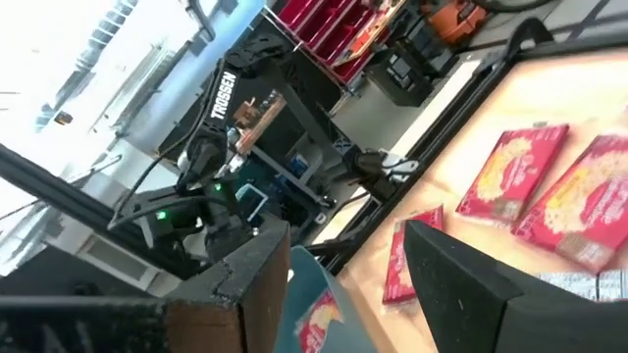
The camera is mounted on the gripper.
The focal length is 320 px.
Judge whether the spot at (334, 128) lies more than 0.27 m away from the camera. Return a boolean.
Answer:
True
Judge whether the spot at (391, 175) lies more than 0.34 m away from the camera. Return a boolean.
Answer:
True
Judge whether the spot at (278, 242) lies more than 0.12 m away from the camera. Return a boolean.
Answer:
False
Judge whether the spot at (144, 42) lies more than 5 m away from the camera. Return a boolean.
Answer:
False
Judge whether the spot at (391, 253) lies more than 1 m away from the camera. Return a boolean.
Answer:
False
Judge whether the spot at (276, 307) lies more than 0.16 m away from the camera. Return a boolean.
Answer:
False
